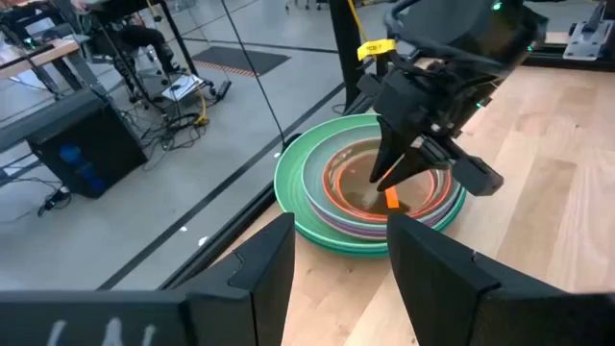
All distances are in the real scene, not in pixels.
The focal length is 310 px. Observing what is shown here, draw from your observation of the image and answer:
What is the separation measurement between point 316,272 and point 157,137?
2.494m

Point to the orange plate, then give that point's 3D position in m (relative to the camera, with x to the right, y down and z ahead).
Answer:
[332, 185], at (0.030, 0.012, 0.406)

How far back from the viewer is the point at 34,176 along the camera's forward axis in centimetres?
230.6

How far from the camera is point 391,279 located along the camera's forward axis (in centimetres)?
35.8

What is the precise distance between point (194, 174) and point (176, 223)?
429 mm

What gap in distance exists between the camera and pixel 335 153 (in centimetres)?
44.2

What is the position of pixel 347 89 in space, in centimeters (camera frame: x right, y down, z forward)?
(23.6, -54.2, 196.1)

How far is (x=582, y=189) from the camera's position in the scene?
393mm

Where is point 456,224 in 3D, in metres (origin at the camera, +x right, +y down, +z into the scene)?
(0.187, 0.062, 0.394)

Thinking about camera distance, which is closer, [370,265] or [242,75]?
[370,265]

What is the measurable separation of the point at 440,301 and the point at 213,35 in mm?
4754

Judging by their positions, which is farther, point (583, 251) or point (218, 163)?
point (218, 163)

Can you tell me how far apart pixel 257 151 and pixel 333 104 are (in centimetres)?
71.3

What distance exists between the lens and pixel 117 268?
160.9cm

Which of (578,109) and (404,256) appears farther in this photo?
(578,109)

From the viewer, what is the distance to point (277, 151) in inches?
82.29

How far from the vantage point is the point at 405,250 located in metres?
0.089

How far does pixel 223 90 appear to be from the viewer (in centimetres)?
288.9
